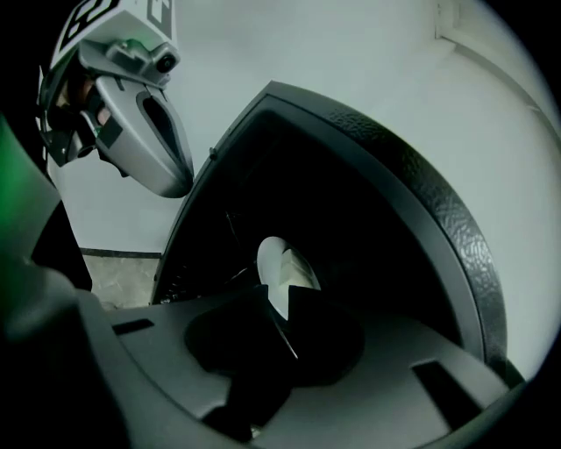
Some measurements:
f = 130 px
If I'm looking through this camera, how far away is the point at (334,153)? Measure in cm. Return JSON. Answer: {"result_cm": 7.0}
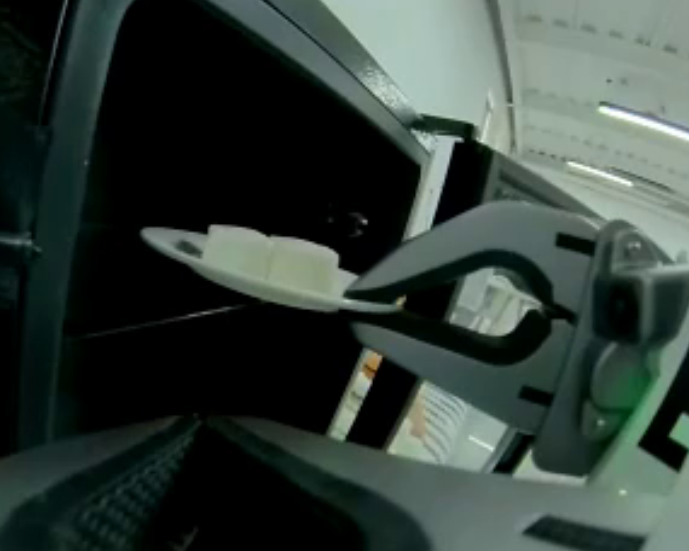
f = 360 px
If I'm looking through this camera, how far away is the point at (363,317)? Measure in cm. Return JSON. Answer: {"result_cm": 18.2}
